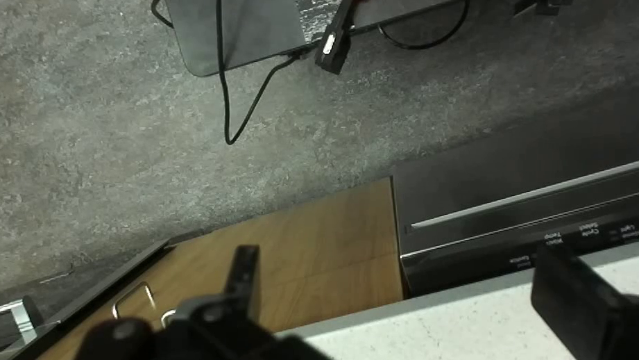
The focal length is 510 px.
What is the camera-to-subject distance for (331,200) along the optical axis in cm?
111.5

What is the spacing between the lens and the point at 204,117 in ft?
4.39

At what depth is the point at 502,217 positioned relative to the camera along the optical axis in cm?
55.1

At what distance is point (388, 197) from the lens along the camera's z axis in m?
0.95

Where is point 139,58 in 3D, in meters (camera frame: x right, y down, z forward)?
(-0.473, -0.319, 1.326)

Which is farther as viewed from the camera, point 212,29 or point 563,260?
point 212,29

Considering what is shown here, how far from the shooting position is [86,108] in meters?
1.37

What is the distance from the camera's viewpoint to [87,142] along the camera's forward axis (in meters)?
1.40

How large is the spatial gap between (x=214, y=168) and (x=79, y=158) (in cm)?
39.8

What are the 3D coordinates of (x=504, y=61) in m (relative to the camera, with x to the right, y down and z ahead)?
(0.426, -0.273, 1.214)

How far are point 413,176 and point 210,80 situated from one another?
0.65 meters

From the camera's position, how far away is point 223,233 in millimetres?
1174

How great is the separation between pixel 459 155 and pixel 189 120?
72.6cm

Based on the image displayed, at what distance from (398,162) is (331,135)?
0.600 feet

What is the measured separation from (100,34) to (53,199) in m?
0.50

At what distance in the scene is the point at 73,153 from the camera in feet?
4.62

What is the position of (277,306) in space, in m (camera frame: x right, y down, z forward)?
(-0.050, 0.149, 0.596)

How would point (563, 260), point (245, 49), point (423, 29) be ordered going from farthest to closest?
point (423, 29)
point (245, 49)
point (563, 260)

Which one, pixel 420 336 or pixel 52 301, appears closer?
pixel 420 336

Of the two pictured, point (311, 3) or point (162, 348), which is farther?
point (311, 3)

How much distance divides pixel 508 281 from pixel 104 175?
1237 mm

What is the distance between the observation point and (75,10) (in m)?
1.32

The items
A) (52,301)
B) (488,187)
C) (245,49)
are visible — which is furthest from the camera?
(52,301)
